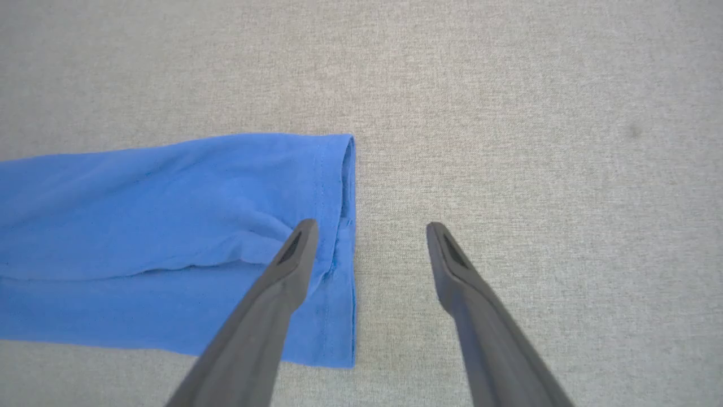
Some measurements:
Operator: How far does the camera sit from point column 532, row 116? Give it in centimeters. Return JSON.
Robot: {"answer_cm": 18.4}
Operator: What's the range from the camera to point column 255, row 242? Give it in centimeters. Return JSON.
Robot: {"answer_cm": 17.2}
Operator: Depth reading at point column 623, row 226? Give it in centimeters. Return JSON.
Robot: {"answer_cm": 16.8}
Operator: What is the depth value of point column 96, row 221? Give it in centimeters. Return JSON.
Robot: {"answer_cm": 19.5}
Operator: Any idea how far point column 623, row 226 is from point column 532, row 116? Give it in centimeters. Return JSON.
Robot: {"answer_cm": 8.8}
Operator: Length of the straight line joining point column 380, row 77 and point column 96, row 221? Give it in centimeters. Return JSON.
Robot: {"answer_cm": 22.9}
